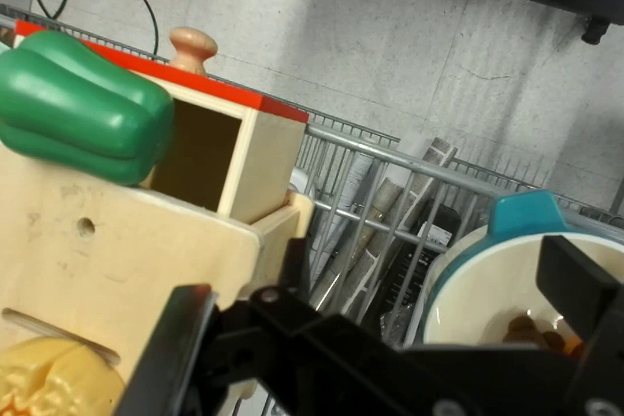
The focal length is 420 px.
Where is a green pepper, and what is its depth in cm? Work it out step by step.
Location: (81, 113)
Opposite edges: (54, 161), (89, 48)
Apparent size = √((89 − 54)² + (161 − 48)²) = 118 px
True size ≈ 4.4 cm
Depth = focal length × true size ÷ apparent size = 420 × 4.4 ÷ 118 = 15.7 cm
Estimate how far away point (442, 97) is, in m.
0.92
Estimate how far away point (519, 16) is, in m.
0.88
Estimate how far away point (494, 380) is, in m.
0.09
